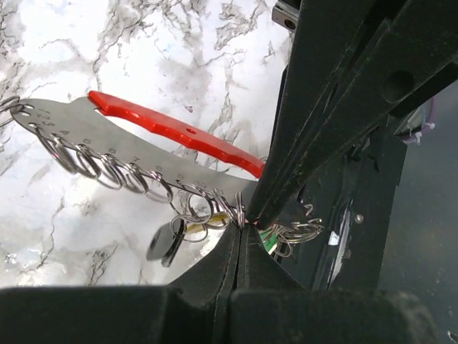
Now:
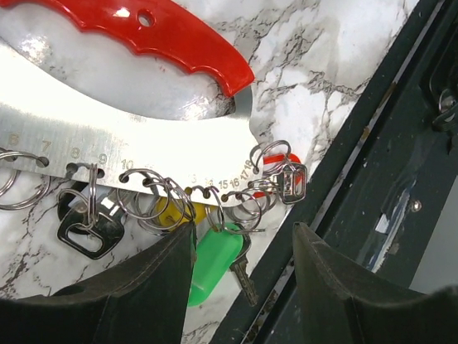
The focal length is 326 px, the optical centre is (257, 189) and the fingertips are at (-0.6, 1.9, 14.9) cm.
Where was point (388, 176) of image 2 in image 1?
[326, 204]
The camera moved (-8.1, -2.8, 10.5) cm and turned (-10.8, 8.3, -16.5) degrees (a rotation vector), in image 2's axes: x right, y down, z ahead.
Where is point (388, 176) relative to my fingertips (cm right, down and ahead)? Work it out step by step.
In image 1: (326, 204)
Lens distortion: small
Corrected for the turn = (326, 204) rotated by (10.8, -8.3, 16.5) degrees = (280, 155)
Disparity in x = 280 - 388 = -108 px
Pixels from centre = 280 - 257 = 23 px
Depth = (focal length * move right - pixels from centre * move ahead) / disparity = (326 * (-8.1) - 23 * 10.5) / (-108) = (-2640.6 - 241.5) / (-108) = -2882.1 / (-108) = 26.7 cm
Right of the camera = (x - centre x) * depth / focal length = (388 - 257) * 26.7 / 326 = 10.7 cm
Down from the camera = (y - centre y) * depth / focal length = (176 - 189) * 26.7 / 326 = -1.1 cm
Offset = (right, down, depth) - fingertips = (10.7, -1.1, 26.7) - (-0.6, 1.9, 14.9) = (11.3, -3.0, 11.8) cm
Is that point where the fingertips would close? no
